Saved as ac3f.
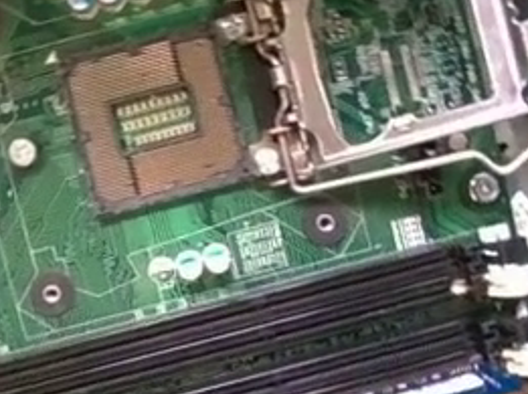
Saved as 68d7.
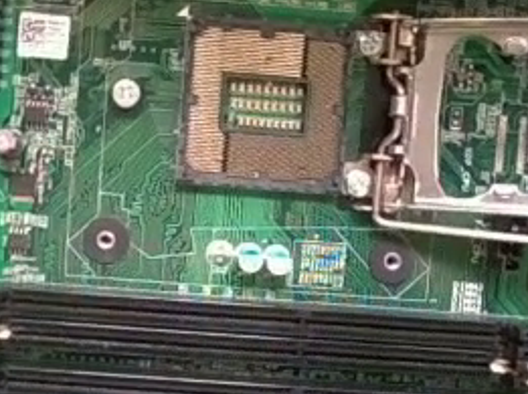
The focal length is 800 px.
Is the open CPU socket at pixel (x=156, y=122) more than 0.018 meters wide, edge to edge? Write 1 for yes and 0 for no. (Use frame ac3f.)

1

